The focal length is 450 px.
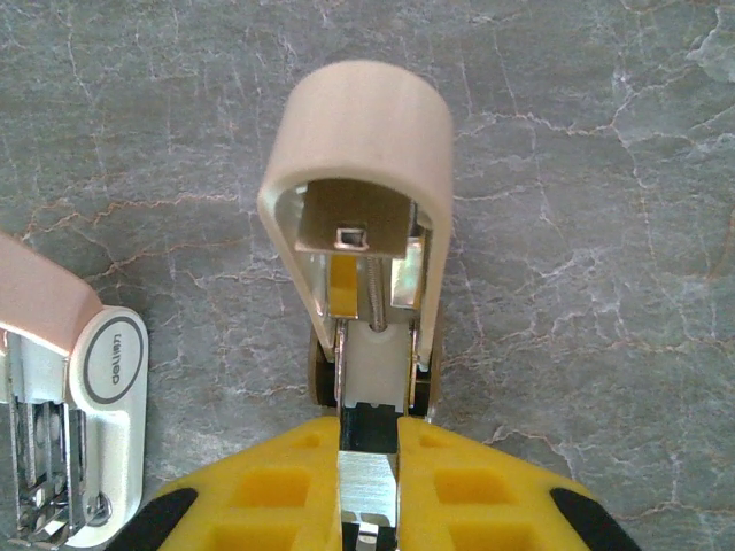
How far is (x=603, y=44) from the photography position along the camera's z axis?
10.6cm

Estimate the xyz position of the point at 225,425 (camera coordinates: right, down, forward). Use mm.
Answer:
(-40, 42, 121)

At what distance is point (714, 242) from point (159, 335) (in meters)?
0.142

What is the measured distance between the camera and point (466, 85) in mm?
110

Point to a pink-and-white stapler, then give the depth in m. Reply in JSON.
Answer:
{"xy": [109, 367], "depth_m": 0.106}

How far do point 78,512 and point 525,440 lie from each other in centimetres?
11.2

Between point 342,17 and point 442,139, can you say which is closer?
point 442,139

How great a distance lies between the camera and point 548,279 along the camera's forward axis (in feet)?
0.361

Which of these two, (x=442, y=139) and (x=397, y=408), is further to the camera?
(x=397, y=408)

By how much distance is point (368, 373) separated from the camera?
9.5 cm

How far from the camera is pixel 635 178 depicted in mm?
107

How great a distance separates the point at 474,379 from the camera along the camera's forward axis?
113mm

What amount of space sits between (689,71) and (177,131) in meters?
0.128

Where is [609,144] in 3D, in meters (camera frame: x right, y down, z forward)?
(0.057, -0.031, 0.107)

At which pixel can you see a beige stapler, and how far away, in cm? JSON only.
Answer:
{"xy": [356, 132], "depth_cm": 4.4}

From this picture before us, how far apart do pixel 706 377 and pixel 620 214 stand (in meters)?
0.044

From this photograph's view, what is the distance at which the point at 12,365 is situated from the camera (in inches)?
4.04

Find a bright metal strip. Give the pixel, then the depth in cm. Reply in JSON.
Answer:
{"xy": [368, 496], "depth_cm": 10.0}

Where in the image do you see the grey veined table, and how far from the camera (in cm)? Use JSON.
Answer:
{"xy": [597, 230], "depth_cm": 10.8}

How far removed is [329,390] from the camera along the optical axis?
0.097 meters
